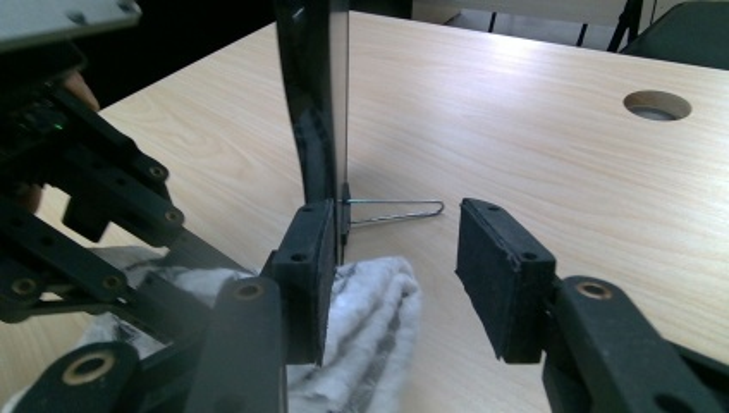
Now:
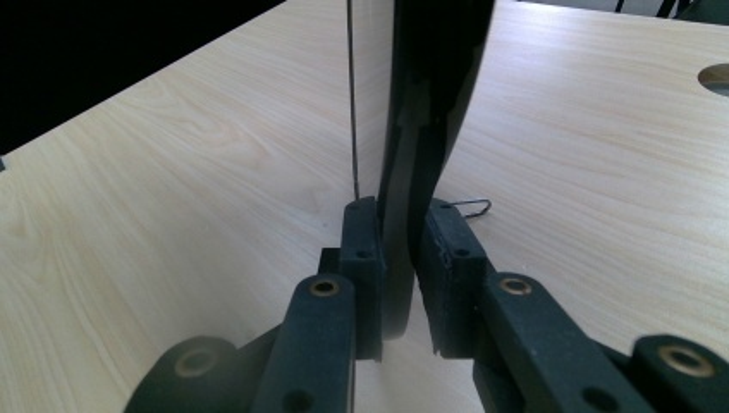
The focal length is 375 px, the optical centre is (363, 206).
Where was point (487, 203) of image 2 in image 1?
[441, 205]
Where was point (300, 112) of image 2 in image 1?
[279, 127]
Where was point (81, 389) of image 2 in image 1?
hidden
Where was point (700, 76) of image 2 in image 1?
[626, 101]
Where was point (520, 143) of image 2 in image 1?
[473, 156]
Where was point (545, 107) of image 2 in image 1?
[497, 125]
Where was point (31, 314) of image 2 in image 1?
hidden
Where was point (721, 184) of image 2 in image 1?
[634, 190]
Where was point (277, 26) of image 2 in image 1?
[260, 48]
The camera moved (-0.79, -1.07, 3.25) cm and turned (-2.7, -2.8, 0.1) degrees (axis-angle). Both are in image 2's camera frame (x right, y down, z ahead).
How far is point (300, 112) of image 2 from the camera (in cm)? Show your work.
In image 1: (279, 127)
Lens distortion: small
Corrected for the turn = (279, 127) rotated by (2.7, 2.8, -0.1) degrees = (297, 109)
Shift in x = 297 - 300 = -3 px, too small to triangulate
Depth by eye ~ 35.9 cm
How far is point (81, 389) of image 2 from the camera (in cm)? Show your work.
In image 1: hidden, so can't triangulate
Depth by eye ~ 21.1 cm
